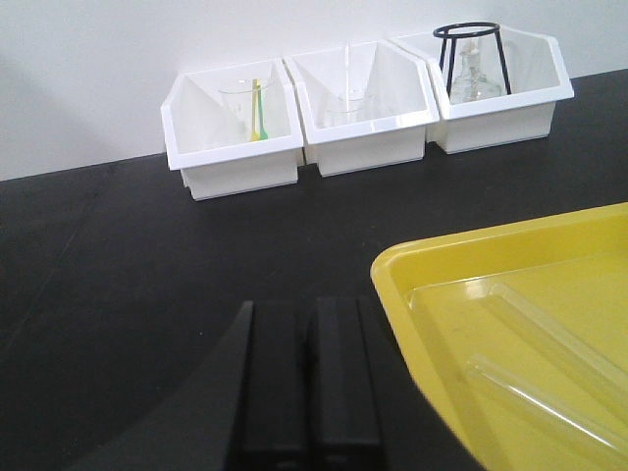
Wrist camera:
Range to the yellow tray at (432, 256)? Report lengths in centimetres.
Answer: 37.3cm.
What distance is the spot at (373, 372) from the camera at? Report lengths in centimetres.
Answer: 8.5cm.
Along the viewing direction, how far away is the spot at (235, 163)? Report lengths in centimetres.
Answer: 55.7cm.
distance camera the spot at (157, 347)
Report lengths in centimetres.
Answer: 36.5cm.
